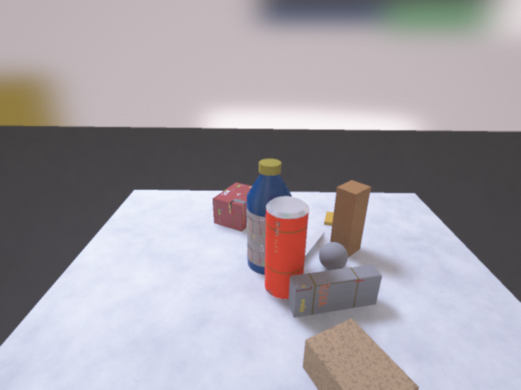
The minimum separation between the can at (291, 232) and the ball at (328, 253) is 1.7 inches.
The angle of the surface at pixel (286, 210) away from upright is 88 deg.
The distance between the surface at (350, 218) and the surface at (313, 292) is 5.6 inches.
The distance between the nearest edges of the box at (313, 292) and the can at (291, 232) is 0.2 inches.
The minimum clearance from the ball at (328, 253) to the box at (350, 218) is 0.5 inches.
